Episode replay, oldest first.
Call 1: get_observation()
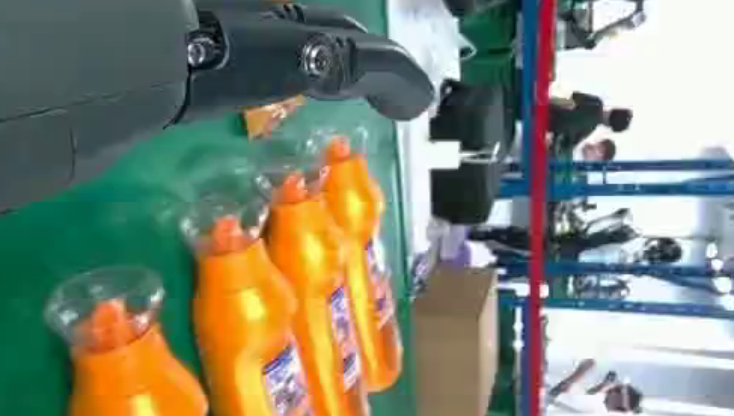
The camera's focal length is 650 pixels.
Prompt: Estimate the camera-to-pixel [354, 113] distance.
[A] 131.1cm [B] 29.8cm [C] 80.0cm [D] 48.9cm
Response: [C]

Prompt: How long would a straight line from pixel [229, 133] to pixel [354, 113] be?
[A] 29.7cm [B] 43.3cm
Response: [A]

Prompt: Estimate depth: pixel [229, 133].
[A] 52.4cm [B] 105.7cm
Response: [A]

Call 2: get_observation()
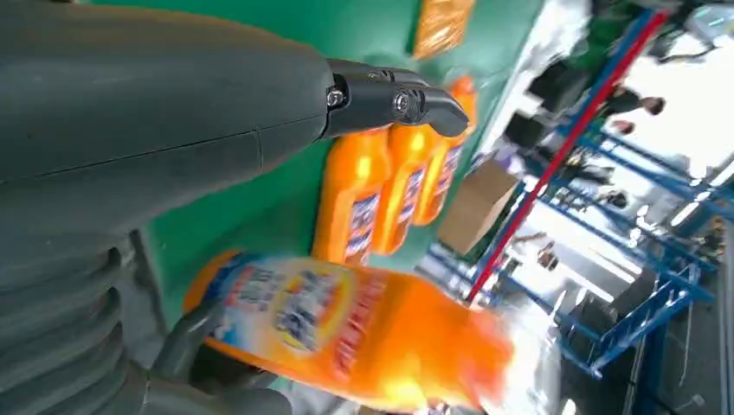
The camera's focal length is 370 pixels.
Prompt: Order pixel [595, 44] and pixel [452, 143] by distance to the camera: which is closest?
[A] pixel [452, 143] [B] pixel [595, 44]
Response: [A]

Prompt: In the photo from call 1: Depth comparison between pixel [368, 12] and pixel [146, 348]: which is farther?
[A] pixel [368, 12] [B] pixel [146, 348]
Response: [A]

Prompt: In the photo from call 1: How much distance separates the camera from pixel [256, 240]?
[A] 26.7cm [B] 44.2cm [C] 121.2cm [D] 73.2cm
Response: [B]

